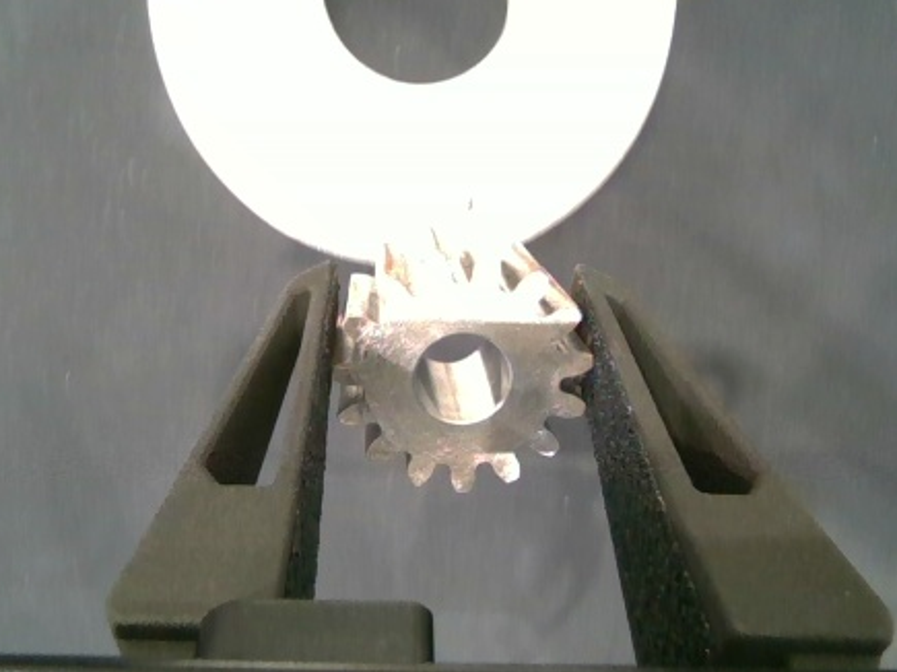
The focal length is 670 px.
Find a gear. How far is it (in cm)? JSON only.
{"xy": [475, 405], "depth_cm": 11.4}
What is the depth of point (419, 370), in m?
0.113
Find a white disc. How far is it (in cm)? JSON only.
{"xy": [361, 155], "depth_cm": 18.6}
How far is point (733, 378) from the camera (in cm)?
20.8
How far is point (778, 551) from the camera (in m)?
0.070
